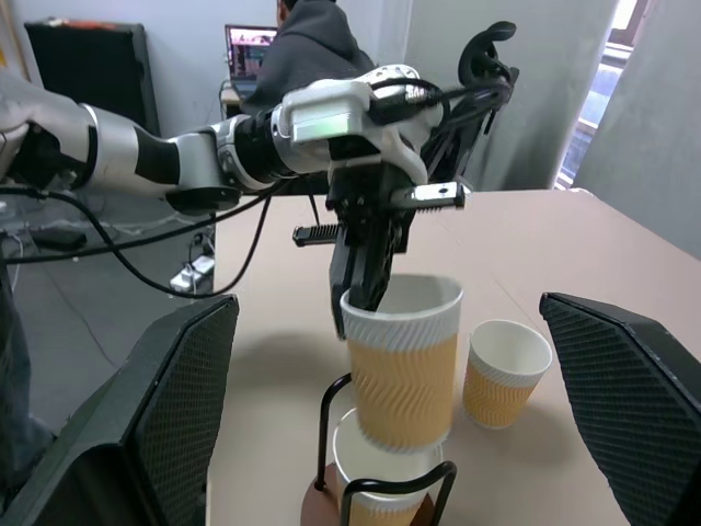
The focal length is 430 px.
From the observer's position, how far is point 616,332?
77mm

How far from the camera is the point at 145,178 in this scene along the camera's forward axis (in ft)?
1.18

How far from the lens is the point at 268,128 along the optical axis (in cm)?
35.7

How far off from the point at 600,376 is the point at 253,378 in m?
0.40

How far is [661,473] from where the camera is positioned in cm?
6.7

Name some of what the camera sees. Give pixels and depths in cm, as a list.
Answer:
- cup (402, 361): 22.6 cm
- holder (397, 486): 24.8 cm

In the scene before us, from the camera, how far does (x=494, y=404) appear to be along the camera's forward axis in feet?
1.30

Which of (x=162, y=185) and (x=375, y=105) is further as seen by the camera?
(x=162, y=185)

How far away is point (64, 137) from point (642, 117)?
4.231 ft

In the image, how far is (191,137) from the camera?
1.262ft

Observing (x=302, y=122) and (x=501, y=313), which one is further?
(x=501, y=313)

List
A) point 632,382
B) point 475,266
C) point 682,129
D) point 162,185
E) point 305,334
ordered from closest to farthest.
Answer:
point 632,382
point 162,185
point 305,334
point 475,266
point 682,129

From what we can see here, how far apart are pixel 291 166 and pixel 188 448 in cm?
31.4

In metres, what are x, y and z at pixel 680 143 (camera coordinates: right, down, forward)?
(0.788, -0.283, 1.008)

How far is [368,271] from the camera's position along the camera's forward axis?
270 mm

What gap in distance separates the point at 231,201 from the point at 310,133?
18.4 cm

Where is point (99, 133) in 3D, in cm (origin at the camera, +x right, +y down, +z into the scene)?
(-18.4, -9.8, 32.5)

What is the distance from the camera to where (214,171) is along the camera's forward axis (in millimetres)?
385
